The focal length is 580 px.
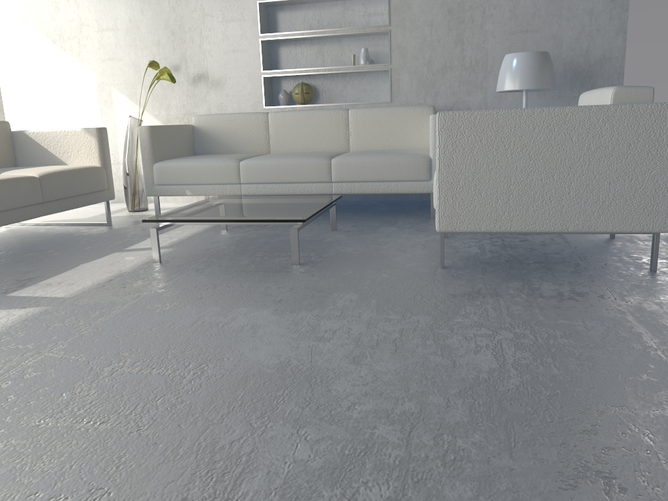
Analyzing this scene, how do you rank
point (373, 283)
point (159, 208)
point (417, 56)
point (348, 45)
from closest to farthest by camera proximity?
point (373, 283), point (159, 208), point (417, 56), point (348, 45)

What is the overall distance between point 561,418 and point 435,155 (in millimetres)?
2308

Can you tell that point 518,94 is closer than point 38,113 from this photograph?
Yes

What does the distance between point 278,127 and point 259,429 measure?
3134mm

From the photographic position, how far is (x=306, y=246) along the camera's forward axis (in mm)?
2733

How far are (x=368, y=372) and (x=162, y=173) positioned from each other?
264cm

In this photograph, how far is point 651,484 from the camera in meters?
0.91

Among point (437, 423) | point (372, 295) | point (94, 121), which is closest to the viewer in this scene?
point (437, 423)

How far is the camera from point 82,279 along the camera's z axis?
2292 mm

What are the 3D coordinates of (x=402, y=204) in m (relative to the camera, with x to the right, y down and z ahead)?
(0.47, -0.32, 3.96)

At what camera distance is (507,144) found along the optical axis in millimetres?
2032

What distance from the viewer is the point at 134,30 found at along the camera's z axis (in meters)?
4.31

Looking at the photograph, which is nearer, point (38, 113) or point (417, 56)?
point (417, 56)

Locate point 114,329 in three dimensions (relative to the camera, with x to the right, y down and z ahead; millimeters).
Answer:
(-648, 232, 1708)

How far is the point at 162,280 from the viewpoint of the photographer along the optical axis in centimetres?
224

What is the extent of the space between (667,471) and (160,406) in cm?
95

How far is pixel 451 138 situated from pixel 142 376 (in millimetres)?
1317

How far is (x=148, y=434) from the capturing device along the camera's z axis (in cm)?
111

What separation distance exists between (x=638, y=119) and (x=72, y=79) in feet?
13.4

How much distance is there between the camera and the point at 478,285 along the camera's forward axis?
2.01 m

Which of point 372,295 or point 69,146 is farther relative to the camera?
point 69,146

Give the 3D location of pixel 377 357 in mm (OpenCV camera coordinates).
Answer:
(107, 264, 1433)

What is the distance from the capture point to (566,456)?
3.24 feet
